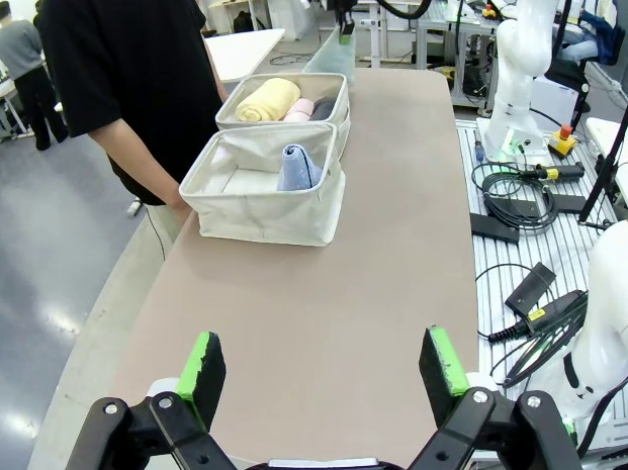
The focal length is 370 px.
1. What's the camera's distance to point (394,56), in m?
3.55 metres
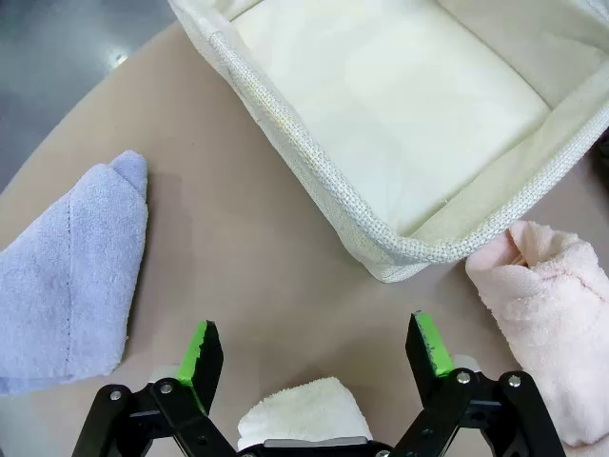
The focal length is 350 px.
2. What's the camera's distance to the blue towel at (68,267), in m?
0.19 metres
